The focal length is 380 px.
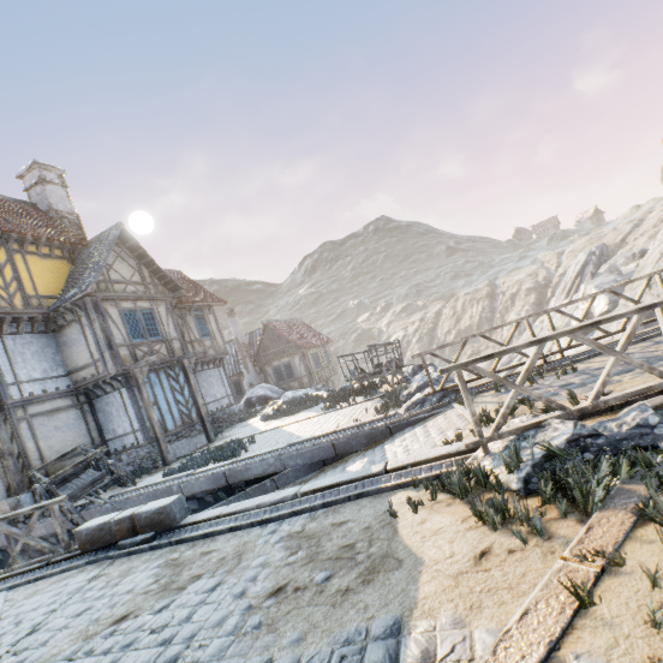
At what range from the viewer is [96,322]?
14722 mm

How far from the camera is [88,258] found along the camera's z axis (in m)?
16.2

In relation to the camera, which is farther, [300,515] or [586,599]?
[300,515]

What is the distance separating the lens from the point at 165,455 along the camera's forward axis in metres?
14.8

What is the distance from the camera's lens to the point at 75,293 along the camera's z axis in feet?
47.1

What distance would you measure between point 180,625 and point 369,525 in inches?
83.3

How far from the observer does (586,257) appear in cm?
3680

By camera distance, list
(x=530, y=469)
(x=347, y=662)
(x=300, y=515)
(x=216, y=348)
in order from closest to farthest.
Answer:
1. (x=347, y=662)
2. (x=530, y=469)
3. (x=300, y=515)
4. (x=216, y=348)

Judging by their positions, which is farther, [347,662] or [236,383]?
[236,383]

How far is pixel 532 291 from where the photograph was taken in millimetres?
53003

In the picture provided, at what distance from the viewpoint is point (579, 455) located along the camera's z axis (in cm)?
384

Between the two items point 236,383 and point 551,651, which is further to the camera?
point 236,383

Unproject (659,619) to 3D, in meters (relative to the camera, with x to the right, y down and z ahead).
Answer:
(1.78, 1.57, 1.94)

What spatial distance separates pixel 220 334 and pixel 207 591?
64.0ft

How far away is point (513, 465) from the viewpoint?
392cm

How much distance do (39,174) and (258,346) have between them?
16.4 meters

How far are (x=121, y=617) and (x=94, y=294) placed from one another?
13407mm

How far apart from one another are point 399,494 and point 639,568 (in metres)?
2.79

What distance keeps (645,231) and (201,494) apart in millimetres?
59195

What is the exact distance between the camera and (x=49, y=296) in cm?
1526

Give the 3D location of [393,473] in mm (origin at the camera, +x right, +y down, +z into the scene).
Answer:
(894, 2068, 5403)

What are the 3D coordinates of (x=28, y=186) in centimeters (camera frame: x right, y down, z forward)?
(-1405, -663, 1874)

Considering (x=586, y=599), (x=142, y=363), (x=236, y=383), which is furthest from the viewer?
(x=236, y=383)
